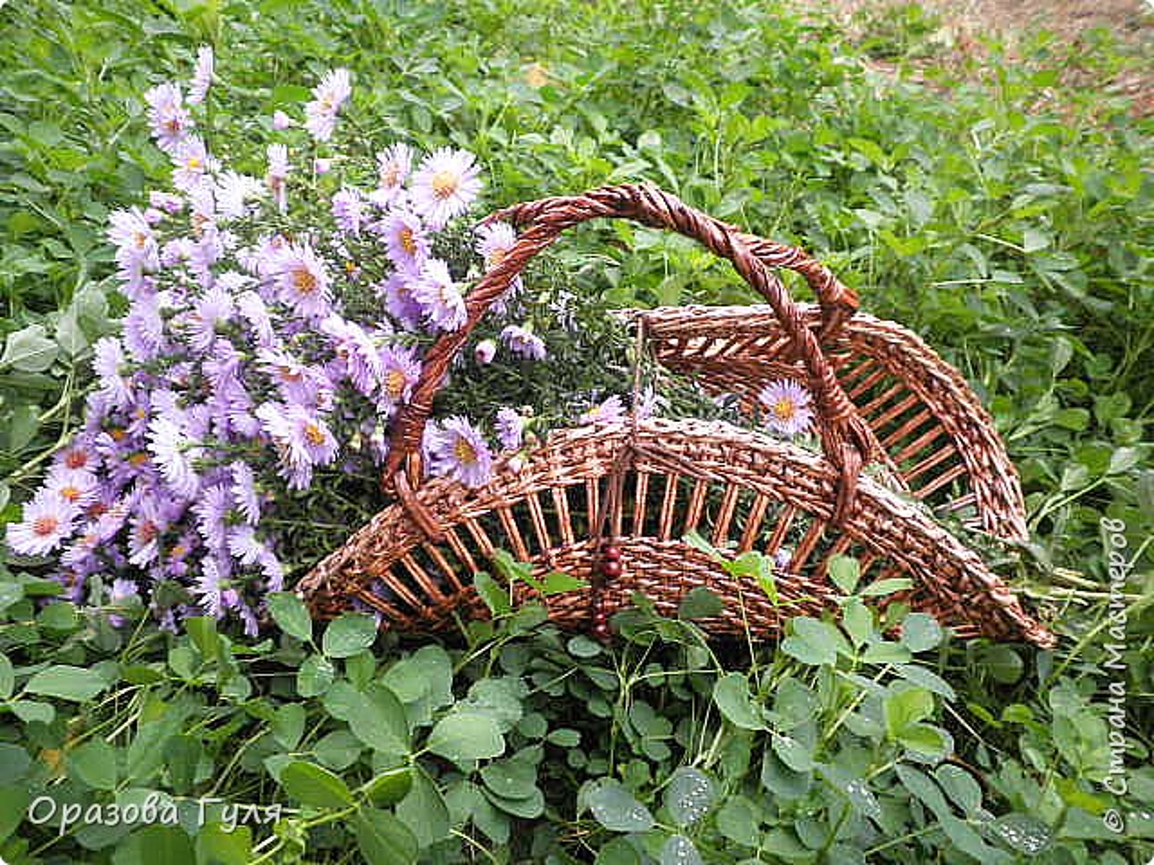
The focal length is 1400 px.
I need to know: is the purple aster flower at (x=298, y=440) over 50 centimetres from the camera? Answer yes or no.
yes

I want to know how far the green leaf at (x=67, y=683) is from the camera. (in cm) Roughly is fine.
about 61 centimetres

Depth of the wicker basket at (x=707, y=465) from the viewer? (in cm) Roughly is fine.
about 68 centimetres

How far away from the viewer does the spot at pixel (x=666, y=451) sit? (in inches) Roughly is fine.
about 27 inches

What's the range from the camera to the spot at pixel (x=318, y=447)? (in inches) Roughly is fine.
about 26 inches

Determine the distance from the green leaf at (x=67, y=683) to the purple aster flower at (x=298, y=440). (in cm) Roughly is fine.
about 15 centimetres

